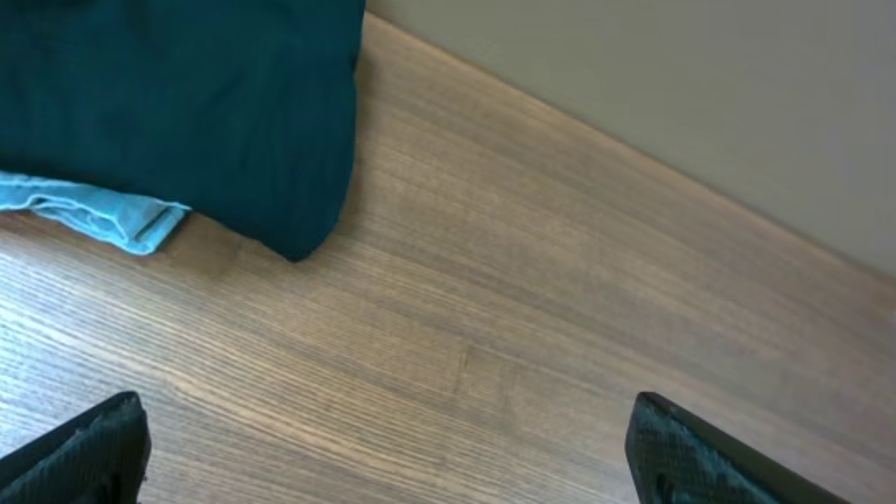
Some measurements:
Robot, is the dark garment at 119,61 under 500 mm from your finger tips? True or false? True
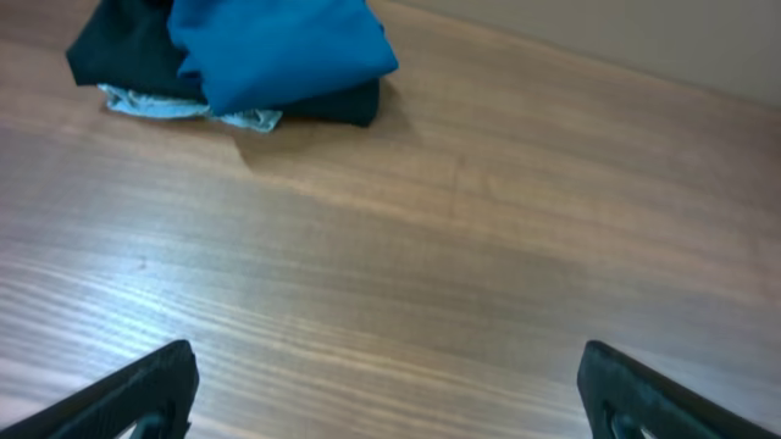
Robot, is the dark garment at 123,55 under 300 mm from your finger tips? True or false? False
